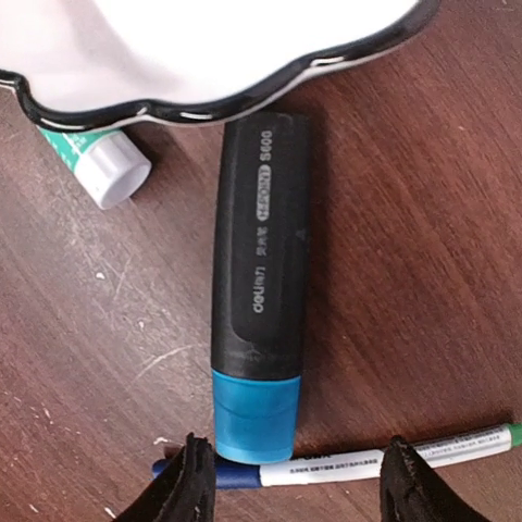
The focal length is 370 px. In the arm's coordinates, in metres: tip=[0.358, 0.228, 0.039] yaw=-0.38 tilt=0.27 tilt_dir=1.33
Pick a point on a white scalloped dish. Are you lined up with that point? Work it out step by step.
White scalloped dish: pixel (162, 53)
Where the gripper would land: (297, 430)
Offset right in the image ≈ -0.038 m
Offset up in the image ≈ 0.114 m
Image right, in the arm's axes = (cos(yaw), sin(yaw)) = (cos(-0.38), sin(-0.38)) = (0.929, -0.371)
Image up, in the arm's axes = (-sin(yaw), cos(yaw)) = (0.371, 0.929)
Move = offset right × image right + offset up × image up = -0.038 × (0.929, -0.371) + 0.114 × (0.371, 0.929) = (0.007, 0.120) m
Goal = tip + move = (0.358, 0.228) + (0.007, 0.120) = (0.365, 0.348) m
Distance to move = √(0.007² + 0.120²) = 0.120 m
Lined up (within 0.02 m)? 0.120 ≥ 0.02, so no
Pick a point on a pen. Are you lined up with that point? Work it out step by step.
Pen: pixel (498, 439)
Where the gripper would land: (297, 430)
Offset right in the image ≈ 0.074 m
Offset up in the image ≈ -0.017 m
Image right, in the arm's axes = (cos(yaw), sin(yaw)) = (cos(-0.38), sin(-0.38)) = (0.929, -0.371)
Image up, in the arm's axes = (-sin(yaw), cos(yaw)) = (0.371, 0.929)
Move = offset right × image right + offset up × image up = 0.074 × (0.929, -0.371) + (-0.017) × (0.371, 0.929) = (0.062, -0.043) m
Goal = tip + move = (0.358, 0.228) + (0.062, -0.043) = (0.420, 0.185) m
Distance to move = √(0.062² + (-0.043)²) = 0.075 m
Lined up (within 0.02 m)? 0.075 ≥ 0.02, so no
